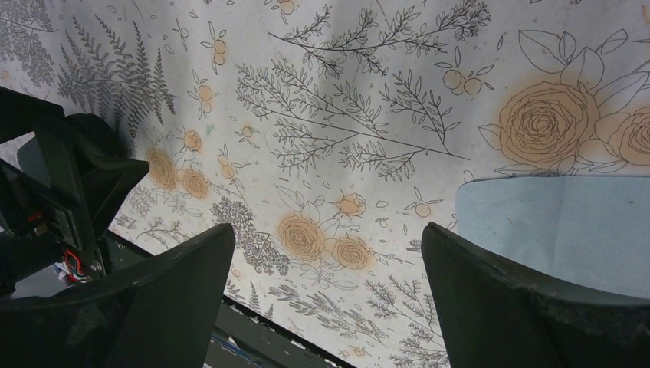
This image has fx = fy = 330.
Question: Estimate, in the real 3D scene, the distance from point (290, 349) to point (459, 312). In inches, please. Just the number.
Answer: 9.8

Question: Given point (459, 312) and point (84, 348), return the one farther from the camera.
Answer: point (459, 312)

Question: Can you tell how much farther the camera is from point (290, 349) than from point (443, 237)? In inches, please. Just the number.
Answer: 7.6

